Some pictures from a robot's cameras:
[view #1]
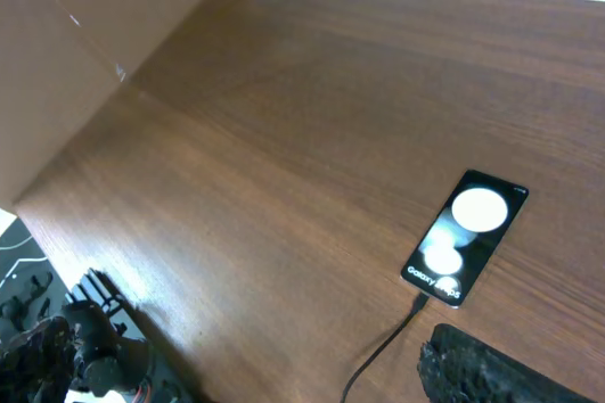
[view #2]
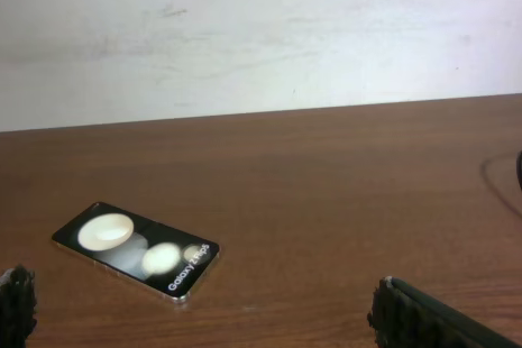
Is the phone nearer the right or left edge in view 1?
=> Right.
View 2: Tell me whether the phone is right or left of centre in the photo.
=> Left.
